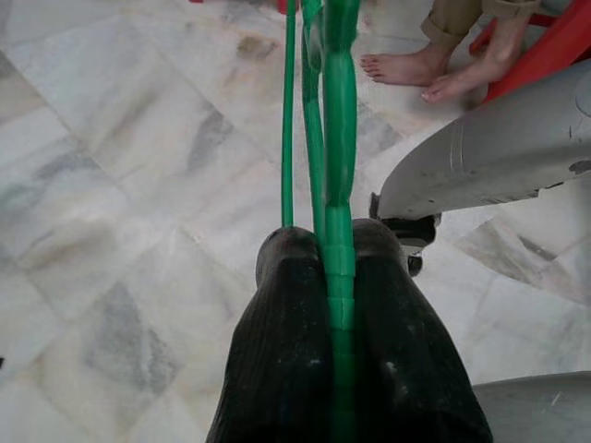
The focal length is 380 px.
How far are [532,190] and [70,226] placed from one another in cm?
91.8

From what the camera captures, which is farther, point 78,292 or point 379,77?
point 379,77

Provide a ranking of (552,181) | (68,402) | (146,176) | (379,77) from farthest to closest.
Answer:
(379,77)
(146,176)
(68,402)
(552,181)

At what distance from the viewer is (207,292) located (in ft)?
2.712

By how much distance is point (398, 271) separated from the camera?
0.070m

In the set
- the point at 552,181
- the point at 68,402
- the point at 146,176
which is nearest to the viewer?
the point at 552,181

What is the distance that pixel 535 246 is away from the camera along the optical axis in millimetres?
937

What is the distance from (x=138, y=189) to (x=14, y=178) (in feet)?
0.993

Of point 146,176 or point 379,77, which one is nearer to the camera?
point 146,176

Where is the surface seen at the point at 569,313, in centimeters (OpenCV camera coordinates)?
(65.1, 22.6, 89.3)

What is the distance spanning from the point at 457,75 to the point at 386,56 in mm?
203

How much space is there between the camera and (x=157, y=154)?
930 mm

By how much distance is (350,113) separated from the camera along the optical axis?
0.215 feet

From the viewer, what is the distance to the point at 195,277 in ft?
2.744

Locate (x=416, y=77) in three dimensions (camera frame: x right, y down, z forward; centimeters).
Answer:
(33.3, -40.1, 105.0)

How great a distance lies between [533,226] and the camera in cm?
95.4

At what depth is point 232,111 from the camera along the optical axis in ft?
3.208

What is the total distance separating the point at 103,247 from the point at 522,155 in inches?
33.44

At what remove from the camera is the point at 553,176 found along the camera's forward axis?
0.272m

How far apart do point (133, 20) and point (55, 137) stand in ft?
1.331

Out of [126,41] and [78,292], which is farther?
[126,41]

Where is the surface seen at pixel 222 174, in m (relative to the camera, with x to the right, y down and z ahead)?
(-0.189, -0.111, 0.920)

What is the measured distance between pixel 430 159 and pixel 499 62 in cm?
75.5
